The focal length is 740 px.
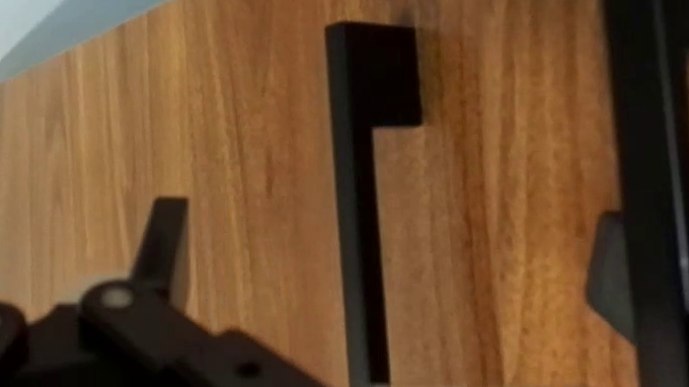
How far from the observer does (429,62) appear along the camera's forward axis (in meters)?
0.25

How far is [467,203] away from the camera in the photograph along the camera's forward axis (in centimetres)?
24.1

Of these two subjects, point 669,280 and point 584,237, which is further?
point 584,237

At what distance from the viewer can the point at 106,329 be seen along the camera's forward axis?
10.5cm

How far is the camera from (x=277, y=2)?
304 millimetres

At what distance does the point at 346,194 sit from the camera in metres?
0.23

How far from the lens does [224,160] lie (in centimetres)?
33.7

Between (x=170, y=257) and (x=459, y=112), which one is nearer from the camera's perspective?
(x=170, y=257)

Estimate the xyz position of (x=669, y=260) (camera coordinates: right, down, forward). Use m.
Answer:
(0.054, 0.011, 0.135)

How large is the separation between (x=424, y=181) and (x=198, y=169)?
0.14 m

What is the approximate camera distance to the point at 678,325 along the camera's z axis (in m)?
0.14

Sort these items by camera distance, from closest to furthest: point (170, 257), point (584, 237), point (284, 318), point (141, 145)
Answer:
point (170, 257) < point (584, 237) < point (284, 318) < point (141, 145)

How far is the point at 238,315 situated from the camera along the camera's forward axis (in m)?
0.33

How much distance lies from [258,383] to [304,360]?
0.707 ft

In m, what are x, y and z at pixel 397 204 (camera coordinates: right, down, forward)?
(0.018, 0.003, 0.262)

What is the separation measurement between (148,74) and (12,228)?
0.23 m

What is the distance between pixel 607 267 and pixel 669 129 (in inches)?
1.54
